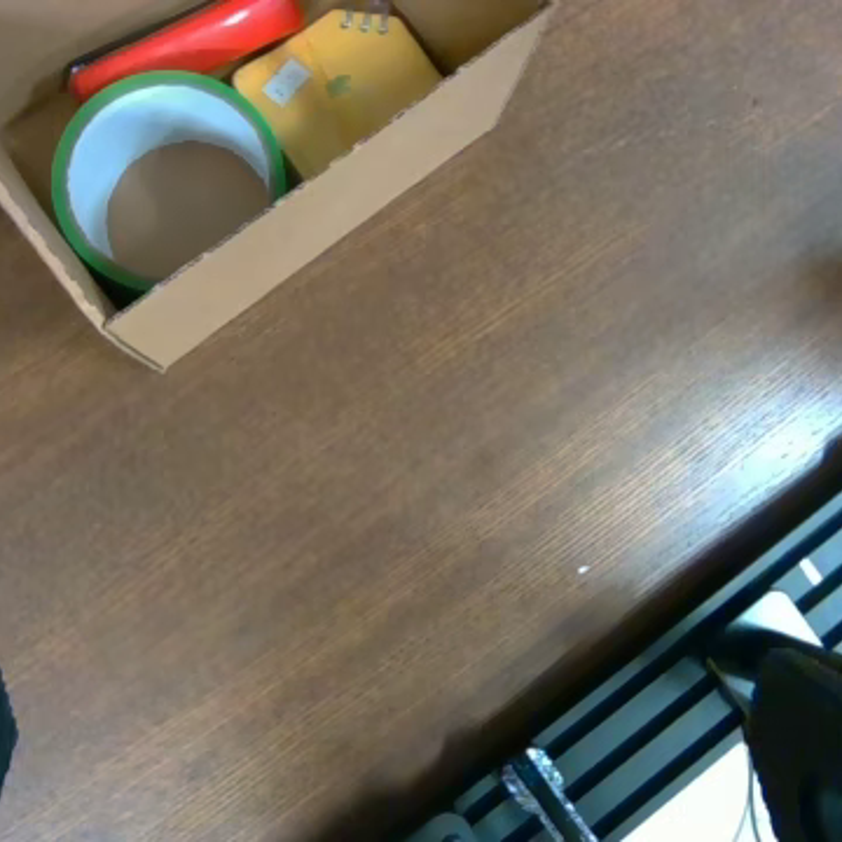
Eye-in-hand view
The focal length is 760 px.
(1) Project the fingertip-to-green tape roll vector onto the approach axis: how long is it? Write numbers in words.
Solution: two hundred sixty-six millimetres
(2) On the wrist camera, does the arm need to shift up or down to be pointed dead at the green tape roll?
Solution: up
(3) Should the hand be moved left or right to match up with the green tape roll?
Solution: left
